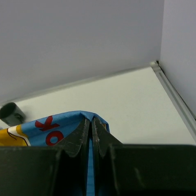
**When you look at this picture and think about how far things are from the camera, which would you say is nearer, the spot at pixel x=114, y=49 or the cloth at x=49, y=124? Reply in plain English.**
Looking at the spot at pixel x=114, y=49 and the cloth at x=49, y=124, the camera sits closer to the cloth at x=49, y=124.

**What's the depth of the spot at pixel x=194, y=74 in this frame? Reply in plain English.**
The depth of the spot at pixel x=194, y=74 is 54.2 cm.

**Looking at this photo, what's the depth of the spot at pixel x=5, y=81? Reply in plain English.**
From the viewpoint of this photo, the spot at pixel x=5, y=81 is 76.5 cm away.

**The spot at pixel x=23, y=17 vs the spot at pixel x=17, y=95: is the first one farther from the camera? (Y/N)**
N.

